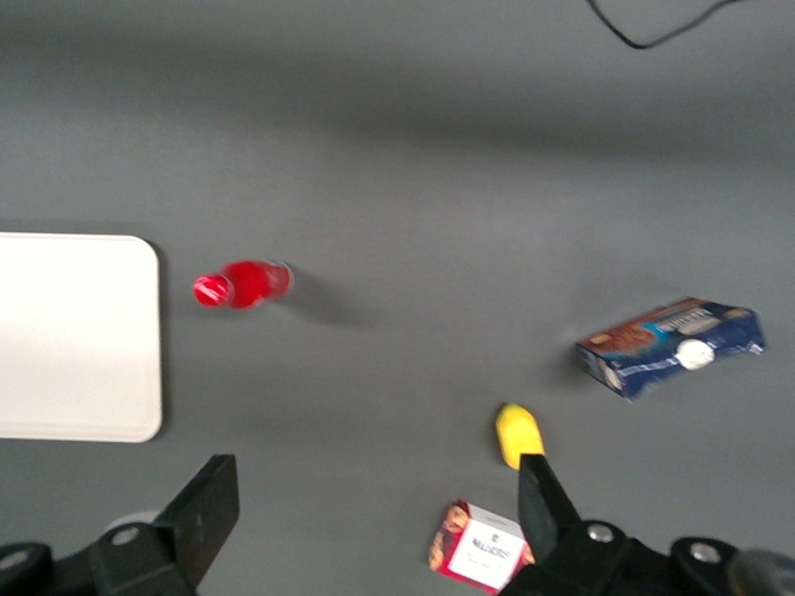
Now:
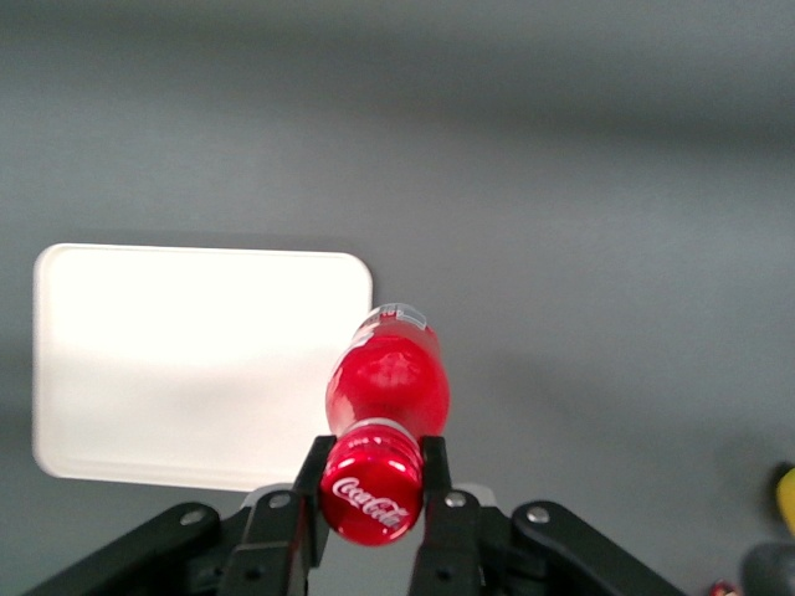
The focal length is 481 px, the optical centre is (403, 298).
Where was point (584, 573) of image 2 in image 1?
on the gripper
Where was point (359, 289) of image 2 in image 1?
[150, 267]
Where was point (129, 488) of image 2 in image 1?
out of view
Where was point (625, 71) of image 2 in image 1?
[366, 78]
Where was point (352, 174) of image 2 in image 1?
[140, 168]
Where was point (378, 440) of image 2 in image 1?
moved
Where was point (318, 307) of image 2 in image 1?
[117, 282]
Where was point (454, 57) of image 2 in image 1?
[222, 67]
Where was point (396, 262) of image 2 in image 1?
[181, 243]
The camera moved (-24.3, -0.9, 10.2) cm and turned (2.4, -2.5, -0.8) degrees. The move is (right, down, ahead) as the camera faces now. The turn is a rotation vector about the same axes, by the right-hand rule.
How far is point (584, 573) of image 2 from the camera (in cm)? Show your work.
Same point in image 1: it moves with the camera, so can't triangulate
Estimated depth ≈ 8.4 cm
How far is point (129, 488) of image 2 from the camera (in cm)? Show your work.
Same point in image 1: out of view, so can't triangulate
Estimated depth ≈ 52.8 cm
